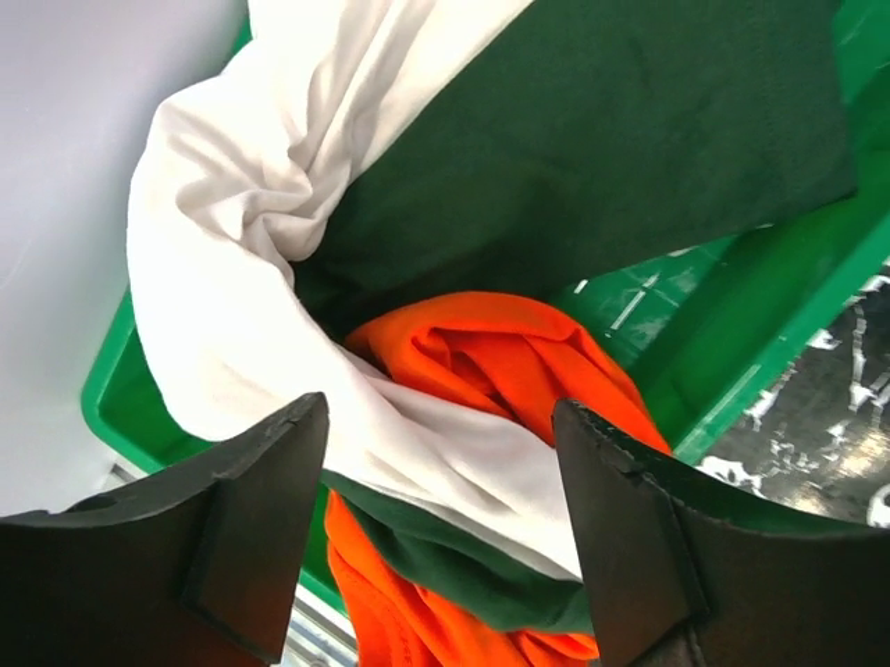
On which side, left or right, of the fingers is the cloth at pixel [406, 626]?
Answer: Left
